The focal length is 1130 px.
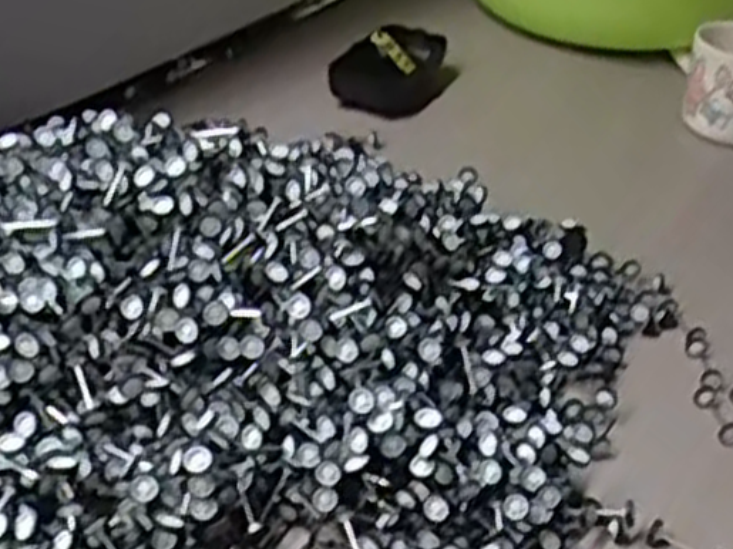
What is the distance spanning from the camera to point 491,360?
473 mm

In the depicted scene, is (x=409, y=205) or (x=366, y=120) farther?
(x=366, y=120)

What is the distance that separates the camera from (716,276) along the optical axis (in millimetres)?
823

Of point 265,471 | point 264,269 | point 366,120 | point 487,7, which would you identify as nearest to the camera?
point 265,471

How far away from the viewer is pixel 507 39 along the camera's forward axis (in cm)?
83.6

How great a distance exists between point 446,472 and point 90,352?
148 millimetres

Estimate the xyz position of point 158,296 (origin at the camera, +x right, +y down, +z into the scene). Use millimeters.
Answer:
(-82, 9, 457)

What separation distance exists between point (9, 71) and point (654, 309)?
0.937 m

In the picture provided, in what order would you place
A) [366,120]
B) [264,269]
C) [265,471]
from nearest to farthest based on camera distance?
[265,471], [264,269], [366,120]

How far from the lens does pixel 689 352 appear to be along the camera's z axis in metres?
0.529

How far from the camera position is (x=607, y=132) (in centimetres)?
79.3

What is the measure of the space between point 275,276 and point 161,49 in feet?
2.633

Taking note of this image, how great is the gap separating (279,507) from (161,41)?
865 mm

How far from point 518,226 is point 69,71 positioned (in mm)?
817

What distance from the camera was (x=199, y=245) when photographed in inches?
18.94

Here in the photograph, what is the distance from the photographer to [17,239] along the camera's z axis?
1.591ft

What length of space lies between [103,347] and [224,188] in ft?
0.294

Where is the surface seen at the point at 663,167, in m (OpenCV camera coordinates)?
(0.204, -0.074, 0.767)

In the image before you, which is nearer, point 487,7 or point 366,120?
point 366,120

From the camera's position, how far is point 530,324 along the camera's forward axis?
0.505 metres

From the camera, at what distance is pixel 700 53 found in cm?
69.4

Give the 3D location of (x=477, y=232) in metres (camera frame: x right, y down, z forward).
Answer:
(0.055, -0.021, 0.557)

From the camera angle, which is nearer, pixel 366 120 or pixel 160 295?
pixel 160 295
